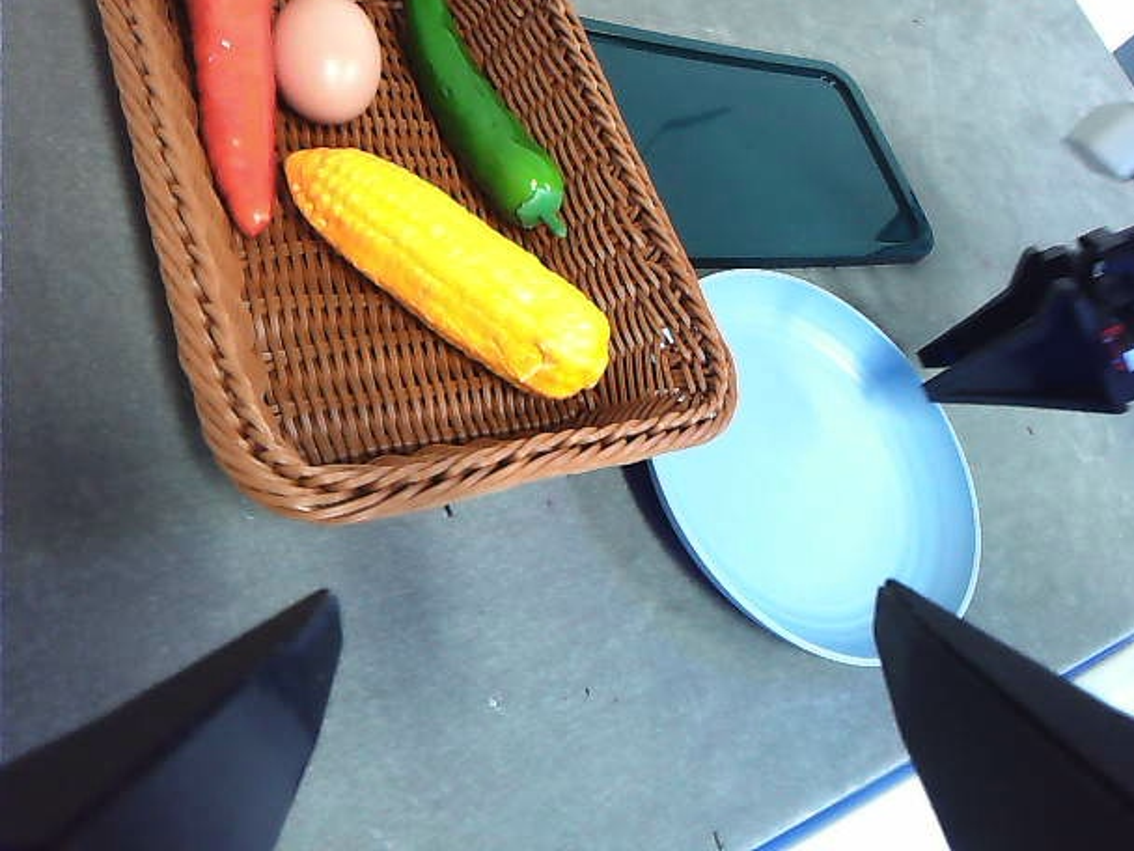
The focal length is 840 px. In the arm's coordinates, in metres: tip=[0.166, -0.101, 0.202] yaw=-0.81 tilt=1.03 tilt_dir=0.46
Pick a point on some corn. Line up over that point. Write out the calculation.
Corn: pixel (450, 271)
Spot straight below the gripper: (346, 811)
Offset right in the image ≈ -0.007 m (measured parallel to the ground, though from here the point appears right of the landing spot)
Offset up in the image ≈ 0.168 m
Image right, in the arm's axes = (cos(yaw), sin(yaw)) = (cos(-0.81), sin(-0.81)) = (0.689, -0.724)
Image up, in the arm's axes = (-sin(yaw), cos(yaw)) = (0.724, 0.689)
Move = offset right * image right + offset up * image up = -0.007 * (0.689, -0.724) + 0.168 * (0.724, 0.689) = (0.117, 0.121) m
Goal = tip + move = (0.166, -0.101) + (0.117, 0.121) = (0.283, 0.020) m
Length of the move = sqrt(0.117^2 + 0.121^2) = 0.168 m
Already lined up (within 0.02 m)? 0.168 >= 0.02, so no
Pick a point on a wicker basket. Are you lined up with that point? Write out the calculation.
Wicker basket: pixel (280, 458)
Spot straight below the gripper: (346, 811)
Offset right in the image ≈ -0.047 m
Offset up in the image ≈ 0.075 m
Image right, in the arm's axes = (cos(yaw), sin(yaw)) = (cos(-0.81), sin(-0.81)) = (0.689, -0.724)
Image up, in the arm's axes = (-sin(yaw), cos(yaw)) = (0.724, 0.689)
Move = offset right * image right + offset up * image up = -0.047 * (0.689, -0.724) + 0.075 * (0.724, 0.689) = (0.022, 0.086) m
Goal = tip + move = (0.166, -0.101) + (0.022, 0.086) = (0.188, -0.015) m
Length of the move = sqrt(0.022^2 + 0.086^2) = 0.089 m
Lined up (within 0.02 m)? 0.089 >= 0.02, so no
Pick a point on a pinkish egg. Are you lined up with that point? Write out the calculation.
Pinkish egg: pixel (327, 56)
Spot straight below the gripper: (346, 811)
Offset right in the image ≈ -0.066 m
Offset up in the image ≈ 0.257 m
Image right, in the arm's axes = (cos(yaw), sin(yaw)) = (cos(-0.81), sin(-0.81)) = (0.689, -0.724)
Image up, in the arm's axes = (-sin(yaw), cos(yaw)) = (0.724, 0.689)
Move = offset right * image right + offset up * image up = -0.066 * (0.689, -0.724) + 0.257 * (0.724, 0.689) = (0.141, 0.225) m
Goal = tip + move = (0.166, -0.101) + (0.141, 0.225) = (0.307, 0.124) m
Length of the move = sqrt(0.141^2 + 0.225^2) = 0.266 m
Lined up (within 0.02 m)? 0.266 >= 0.02, so no
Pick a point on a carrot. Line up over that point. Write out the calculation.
Carrot: pixel (235, 68)
Spot straight below the gripper: (346, 811)
Offset right in the image ≈ -0.095 m
Offset up in the image ≈ 0.235 m
Image right, in the arm's axes = (cos(yaw), sin(yaw)) = (cos(-0.81), sin(-0.81)) = (0.689, -0.724)
Image up, in the arm's axes = (-sin(yaw), cos(yaw)) = (0.724, 0.689)
Move = offset right * image right + offset up * image up = -0.095 * (0.689, -0.724) + 0.235 * (0.724, 0.689) = (0.105, 0.231) m
Goal = tip + move = (0.166, -0.101) + (0.105, 0.231) = (0.271, 0.130) m
Length of the move = sqrt(0.105^2 + 0.231^2) = 0.254 m
Already lined up (within 0.02 m)? 0.254 >= 0.02, so no
